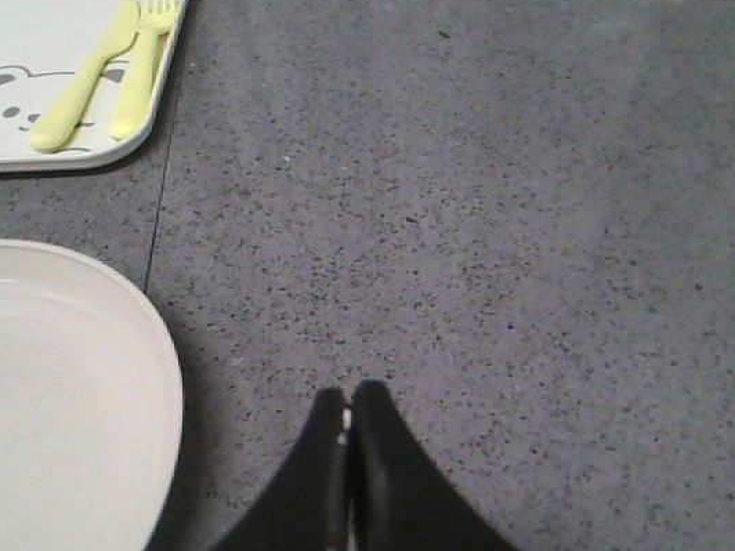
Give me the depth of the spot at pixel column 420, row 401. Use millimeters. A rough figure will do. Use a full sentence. The camera's distance to the spot at pixel column 420, row 401 comes out to 264 mm.
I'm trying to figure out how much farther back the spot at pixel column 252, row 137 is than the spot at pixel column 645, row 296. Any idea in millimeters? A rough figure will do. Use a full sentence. Relative to the camera, the spot at pixel column 252, row 137 is deeper than the spot at pixel column 645, row 296 by 80 mm.
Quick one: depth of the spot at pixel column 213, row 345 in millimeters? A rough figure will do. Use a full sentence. The depth of the spot at pixel column 213, row 345 is 284 mm.
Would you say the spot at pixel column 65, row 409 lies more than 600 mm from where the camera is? No.
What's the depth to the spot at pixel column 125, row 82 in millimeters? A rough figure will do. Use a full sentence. From the viewpoint of this photo, the spot at pixel column 125, row 82 is 397 mm away.
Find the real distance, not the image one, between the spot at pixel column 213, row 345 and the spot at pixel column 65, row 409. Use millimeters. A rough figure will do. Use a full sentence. The actual distance between the spot at pixel column 213, row 345 and the spot at pixel column 65, row 409 is close to 60 mm.
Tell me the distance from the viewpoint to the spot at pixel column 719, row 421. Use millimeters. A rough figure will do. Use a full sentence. From where the picture was taken, the spot at pixel column 719, row 421 is about 258 mm away.
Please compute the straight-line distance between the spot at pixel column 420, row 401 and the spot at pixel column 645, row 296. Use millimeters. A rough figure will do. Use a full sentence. The segment joining the spot at pixel column 420, row 401 and the spot at pixel column 645, row 296 has a length of 112 mm.
